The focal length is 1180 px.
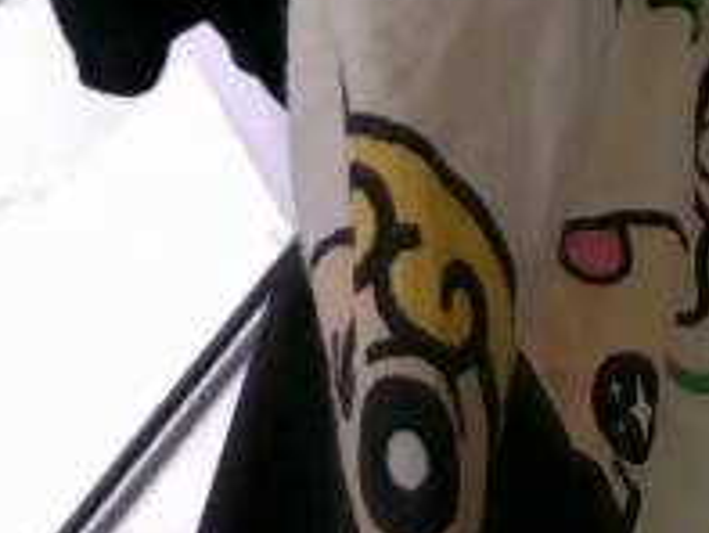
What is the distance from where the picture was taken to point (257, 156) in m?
1.38

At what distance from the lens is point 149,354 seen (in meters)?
1.30

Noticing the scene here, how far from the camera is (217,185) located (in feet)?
4.57

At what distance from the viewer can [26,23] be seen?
158.3cm

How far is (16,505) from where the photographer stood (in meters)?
1.24

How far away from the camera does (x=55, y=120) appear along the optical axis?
1.49 m

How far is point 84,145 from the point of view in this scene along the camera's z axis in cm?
146.0
